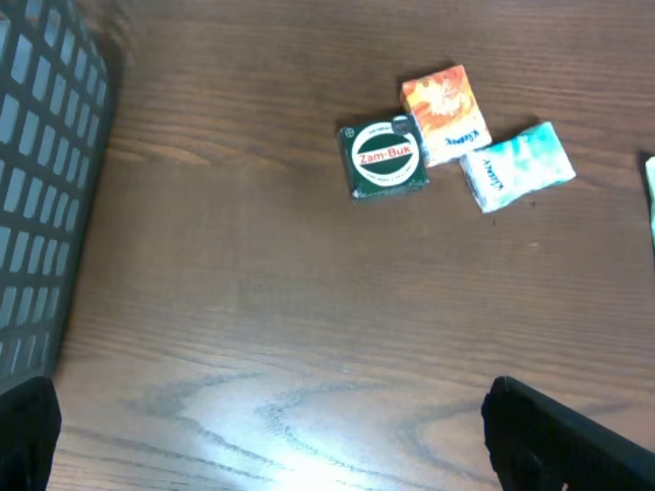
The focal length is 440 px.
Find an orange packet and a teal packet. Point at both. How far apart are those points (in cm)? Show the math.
Orange packet: pixel (437, 94), depth ~ 37.2 cm
Teal packet: pixel (519, 165), depth ~ 35.4 cm
Offset in the image plane ~ 8.6 cm
Depth offset = 37.2 - 35.4 = 1.8 cm
Straight-line distance = sqrt(offset in the image plane**2 + depth offset**2) = sqrt(8.6**2 + 1.8**2) = 8.8 cm
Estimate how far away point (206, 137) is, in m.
0.41
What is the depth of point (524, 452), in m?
0.08
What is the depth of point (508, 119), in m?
0.39
